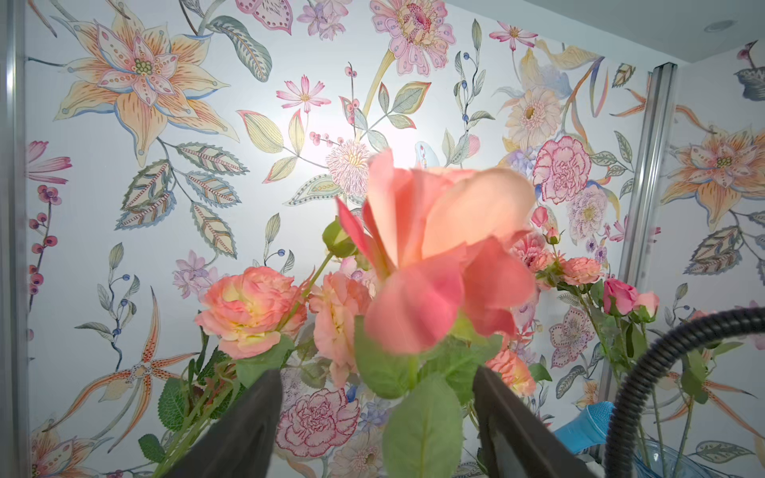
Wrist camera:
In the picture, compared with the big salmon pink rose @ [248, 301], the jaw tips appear lower.
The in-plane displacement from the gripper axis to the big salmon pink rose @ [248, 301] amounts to 9.0cm left and 3.5cm down.
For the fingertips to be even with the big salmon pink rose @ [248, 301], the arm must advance 8.4cm.
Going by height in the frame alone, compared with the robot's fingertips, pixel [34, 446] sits lower.
